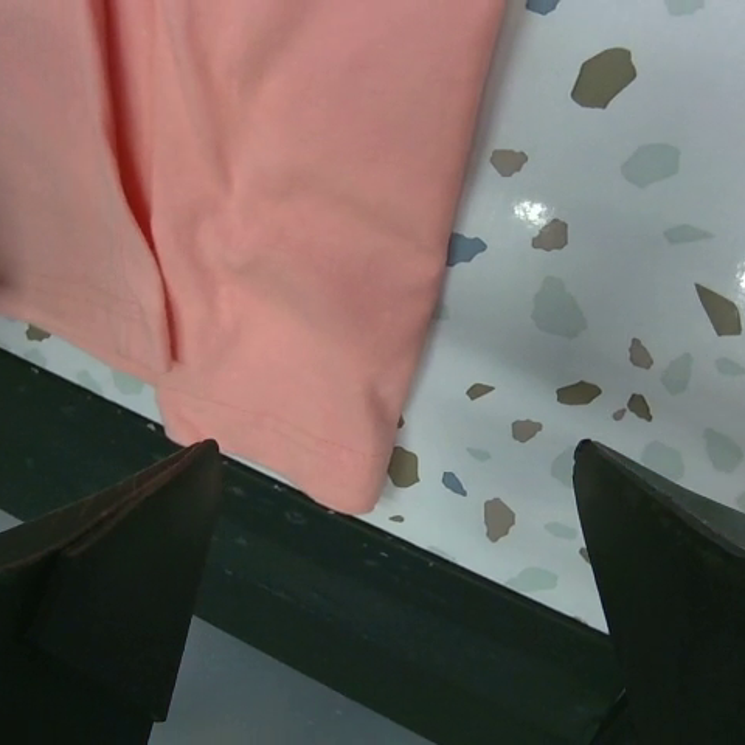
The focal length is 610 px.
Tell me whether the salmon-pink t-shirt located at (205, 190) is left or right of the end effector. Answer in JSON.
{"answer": "left"}
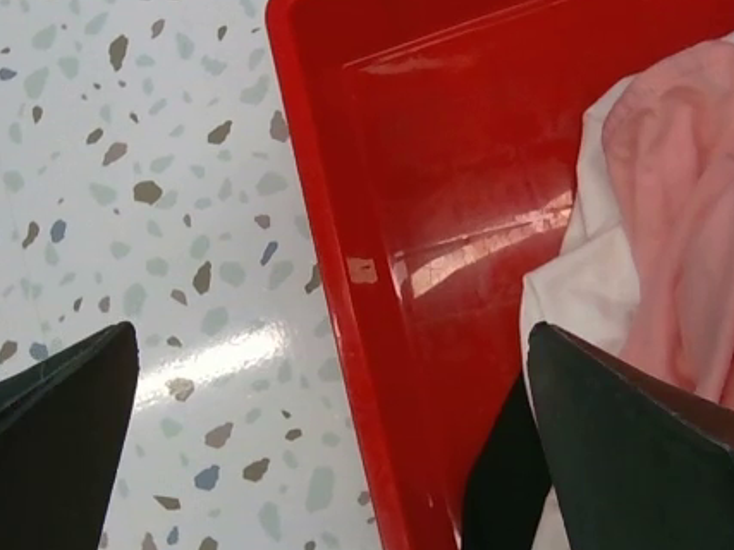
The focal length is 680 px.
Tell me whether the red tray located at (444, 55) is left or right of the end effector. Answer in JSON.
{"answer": "right"}
